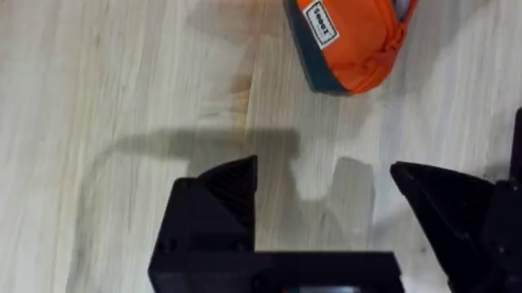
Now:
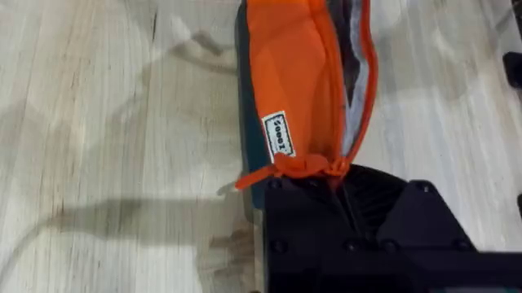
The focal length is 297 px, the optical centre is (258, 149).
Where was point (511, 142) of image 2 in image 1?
out of view
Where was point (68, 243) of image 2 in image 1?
[101, 68]
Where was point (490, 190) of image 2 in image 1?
[490, 97]
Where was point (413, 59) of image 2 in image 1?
out of view
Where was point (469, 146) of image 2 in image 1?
[483, 51]
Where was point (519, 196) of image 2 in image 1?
[519, 108]
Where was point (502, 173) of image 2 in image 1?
[509, 84]
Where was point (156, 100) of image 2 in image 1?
out of view
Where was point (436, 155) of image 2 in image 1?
[444, 53]
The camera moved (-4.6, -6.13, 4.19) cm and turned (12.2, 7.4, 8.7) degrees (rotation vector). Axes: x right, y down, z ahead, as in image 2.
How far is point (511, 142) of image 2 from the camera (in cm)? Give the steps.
In image 1: out of view, so can't triangulate
Estimated depth ~ 33.7 cm
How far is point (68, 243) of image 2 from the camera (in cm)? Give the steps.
In image 1: (101, 68)
Lens distortion: small
Corrected for the turn = (101, 68) rotated by (-12.2, -7.4, -8.7) degrees = (47, 158)
Shift in y = 158 - 243 = -85 px
Pixels from centre = 158 - 149 = 9 px
Depth = (focal length * move down - pixels from centre * move ahead) / shift = (297 * (-6.13) - 9 * 4.19) / (-85) = (-1820.61 - 37.71) / (-85) = -1858.32 / (-85) = 21.9 cm
